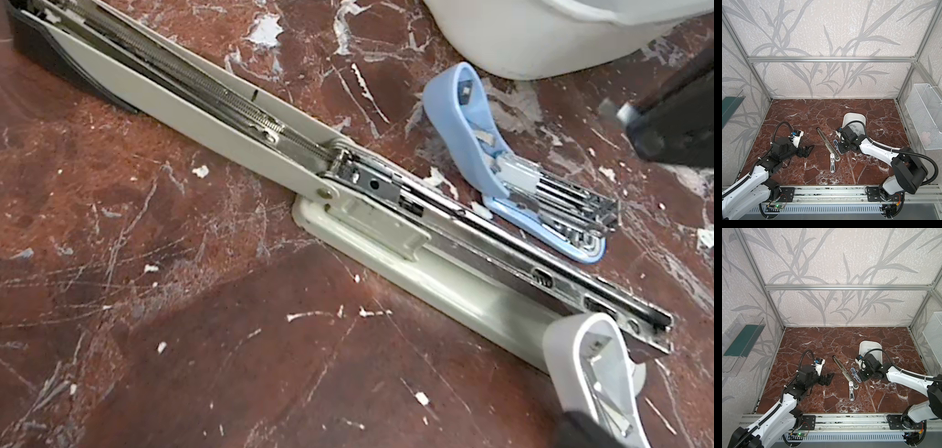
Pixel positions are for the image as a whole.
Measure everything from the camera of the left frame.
which one closer to camera, the white oval plastic tub near (510, 29) or the long grey long-reach stapler near (228, 111)? Use a full sentence.
Of the white oval plastic tub near (510, 29) and the long grey long-reach stapler near (228, 111), nearest the camera position is the long grey long-reach stapler.
how far the long grey long-reach stapler near (228, 111) from the white oval plastic tub near (510, 29)
Use m. Use a full sentence.
Between the long grey long-reach stapler near (228, 111) and the white oval plastic tub near (510, 29), the distance is 0.139 meters.
More than 0.1 meters between the camera and the spot at pixel (299, 133)? Return a boolean.
true
From this vantage point, how far off is the spot at pixel (386, 116) in m? Use a full sentence.
From the look of it, the spot at pixel (386, 116) is 0.292 meters from the camera.
How far does the spot at pixel (699, 295) lie from the point of view of this shot in m? Use a full sentence.
From where the picture was taken, the spot at pixel (699, 295) is about 0.329 meters away.
